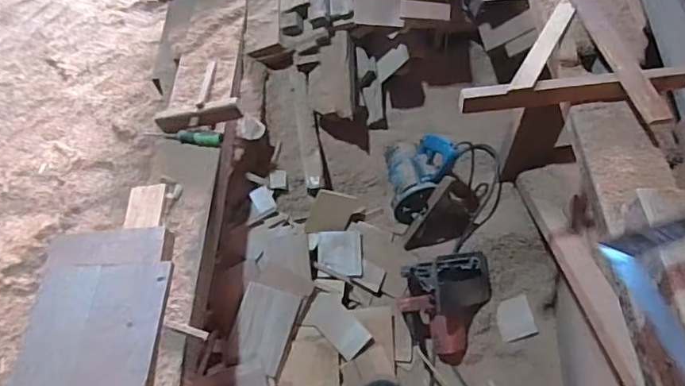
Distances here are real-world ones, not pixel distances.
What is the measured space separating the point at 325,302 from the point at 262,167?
14.86 inches

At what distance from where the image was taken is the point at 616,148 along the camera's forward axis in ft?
2.510

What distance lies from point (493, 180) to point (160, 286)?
0.980 meters

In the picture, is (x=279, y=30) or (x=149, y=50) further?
(x=149, y=50)

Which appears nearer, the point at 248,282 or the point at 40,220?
the point at 248,282

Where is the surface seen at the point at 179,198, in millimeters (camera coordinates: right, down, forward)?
(-340, 7, 1209)

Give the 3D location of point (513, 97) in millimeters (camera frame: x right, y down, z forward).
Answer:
(274, -153, 793)

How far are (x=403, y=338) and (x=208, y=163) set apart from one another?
632mm

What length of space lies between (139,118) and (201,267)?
68.8 cm

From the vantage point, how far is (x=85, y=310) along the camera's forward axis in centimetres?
61.4

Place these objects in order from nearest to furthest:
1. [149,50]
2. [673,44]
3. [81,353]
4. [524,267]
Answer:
[81,353] → [673,44] → [524,267] → [149,50]

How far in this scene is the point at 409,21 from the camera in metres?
1.301

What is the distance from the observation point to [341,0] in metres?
1.365

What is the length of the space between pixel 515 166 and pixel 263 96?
693 mm

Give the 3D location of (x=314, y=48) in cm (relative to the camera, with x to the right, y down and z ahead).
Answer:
(-6.8, -38.8, 139.1)

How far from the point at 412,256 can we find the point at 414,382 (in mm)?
317

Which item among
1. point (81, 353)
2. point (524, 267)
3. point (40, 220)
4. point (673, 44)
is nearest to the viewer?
point (81, 353)

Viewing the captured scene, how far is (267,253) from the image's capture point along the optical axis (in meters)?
1.367

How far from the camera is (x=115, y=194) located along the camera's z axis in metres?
1.574

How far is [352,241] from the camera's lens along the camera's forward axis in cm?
142.3

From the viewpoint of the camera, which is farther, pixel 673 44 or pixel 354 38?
pixel 354 38

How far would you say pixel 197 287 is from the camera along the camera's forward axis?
3.675ft

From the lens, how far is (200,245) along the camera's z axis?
3.803 feet
